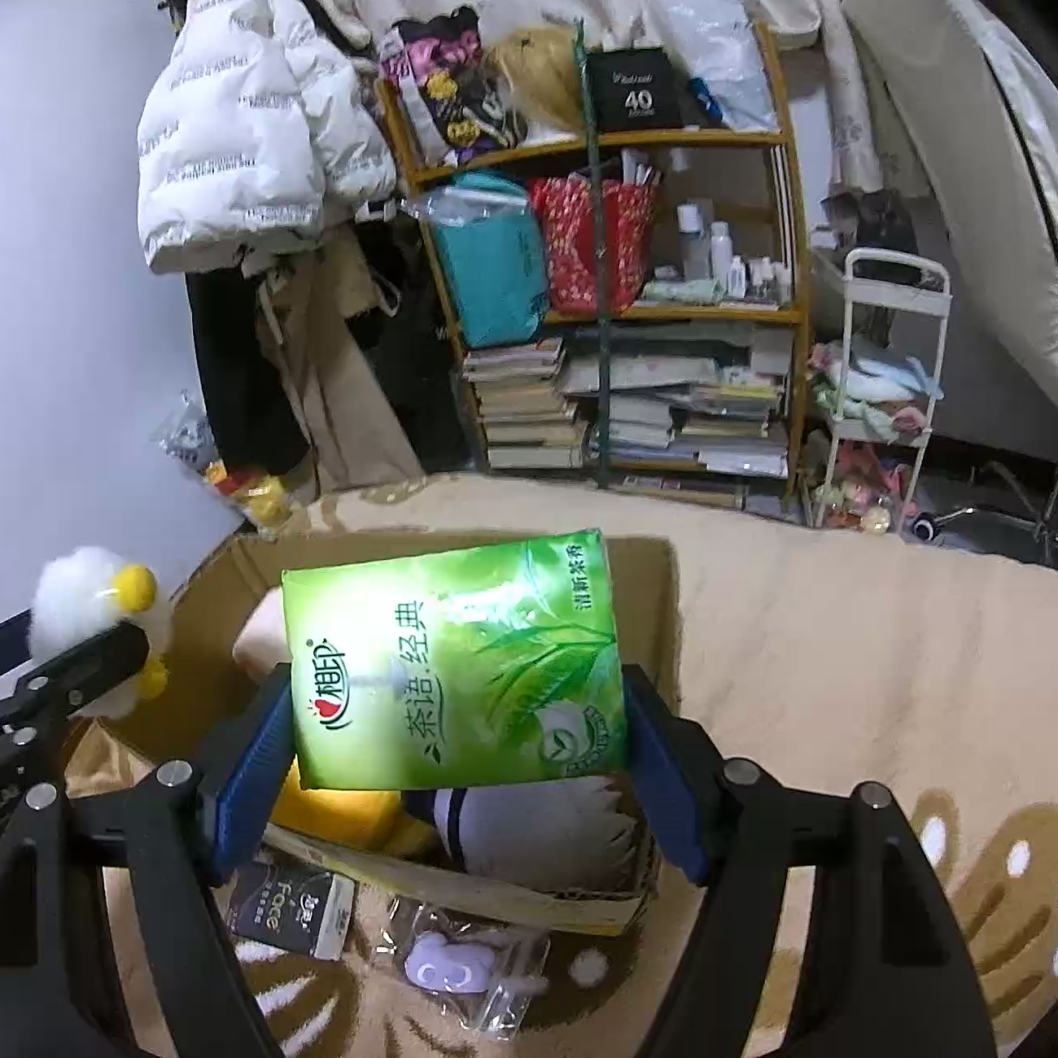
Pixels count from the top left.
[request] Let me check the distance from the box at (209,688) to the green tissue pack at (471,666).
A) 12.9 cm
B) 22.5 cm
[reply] B
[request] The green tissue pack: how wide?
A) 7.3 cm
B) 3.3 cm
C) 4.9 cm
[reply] C
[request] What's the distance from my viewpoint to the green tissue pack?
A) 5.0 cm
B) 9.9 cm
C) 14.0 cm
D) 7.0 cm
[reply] B
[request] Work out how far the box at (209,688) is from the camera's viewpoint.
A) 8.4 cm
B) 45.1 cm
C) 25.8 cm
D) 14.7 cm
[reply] C
